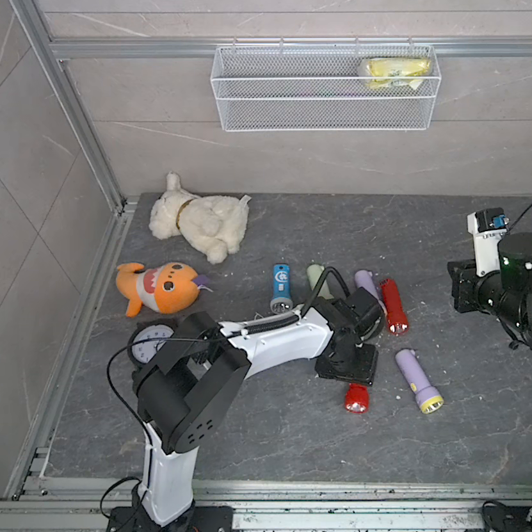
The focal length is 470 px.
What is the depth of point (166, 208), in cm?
109.1
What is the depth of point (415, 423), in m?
0.868
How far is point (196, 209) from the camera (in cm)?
107.5
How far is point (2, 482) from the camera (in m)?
0.834
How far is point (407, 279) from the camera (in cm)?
107.3
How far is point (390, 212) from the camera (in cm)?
121.0
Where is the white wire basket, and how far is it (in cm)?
(358, 87), 91.8 cm
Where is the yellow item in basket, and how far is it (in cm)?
(390, 71), 86.1 cm
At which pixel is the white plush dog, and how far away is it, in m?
(216, 225), 1.044 m
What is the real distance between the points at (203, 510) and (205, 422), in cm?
37.2
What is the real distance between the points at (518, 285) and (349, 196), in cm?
72.6
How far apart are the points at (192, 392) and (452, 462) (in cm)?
54.6
